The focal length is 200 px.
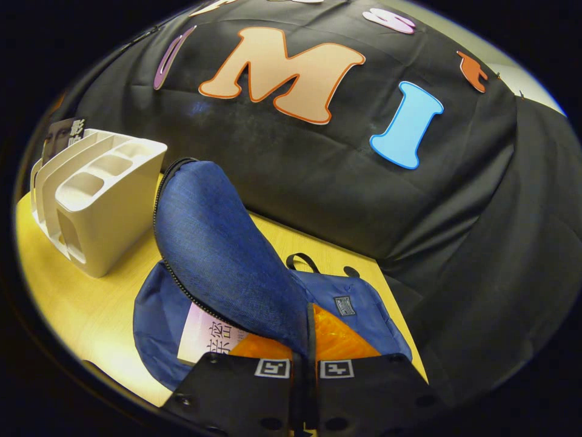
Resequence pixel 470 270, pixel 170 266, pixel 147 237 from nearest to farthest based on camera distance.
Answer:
1. pixel 170 266
2. pixel 147 237
3. pixel 470 270

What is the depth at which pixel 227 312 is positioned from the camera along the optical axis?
8.2 centimetres

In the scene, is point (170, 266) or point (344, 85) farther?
point (344, 85)

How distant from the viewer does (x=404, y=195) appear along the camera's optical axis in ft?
1.700

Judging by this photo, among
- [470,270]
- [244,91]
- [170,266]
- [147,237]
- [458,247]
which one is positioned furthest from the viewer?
[458,247]

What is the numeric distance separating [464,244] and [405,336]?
527mm

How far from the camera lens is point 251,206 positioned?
588 mm

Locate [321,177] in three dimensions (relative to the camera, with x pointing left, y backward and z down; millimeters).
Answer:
(-81, -523, -129)

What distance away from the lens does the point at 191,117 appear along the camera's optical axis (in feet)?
1.517

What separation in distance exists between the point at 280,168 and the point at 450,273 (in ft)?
2.591

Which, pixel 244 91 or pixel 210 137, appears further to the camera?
pixel 210 137

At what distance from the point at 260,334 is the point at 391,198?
1.846 ft

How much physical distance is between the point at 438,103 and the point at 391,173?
1.107ft

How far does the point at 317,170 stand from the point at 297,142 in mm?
102

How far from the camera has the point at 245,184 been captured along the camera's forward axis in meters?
0.556

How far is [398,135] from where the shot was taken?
1.446 feet

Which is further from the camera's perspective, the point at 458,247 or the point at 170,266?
the point at 458,247

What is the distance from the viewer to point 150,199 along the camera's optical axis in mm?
311

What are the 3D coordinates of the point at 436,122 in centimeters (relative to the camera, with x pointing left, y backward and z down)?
(-43.4, -40.2, -34.4)

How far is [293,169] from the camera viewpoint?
520 mm

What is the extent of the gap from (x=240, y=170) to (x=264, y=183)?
8.3cm

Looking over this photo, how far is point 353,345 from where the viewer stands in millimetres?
81

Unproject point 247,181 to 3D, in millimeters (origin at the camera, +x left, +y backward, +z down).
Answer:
(127, -550, -123)
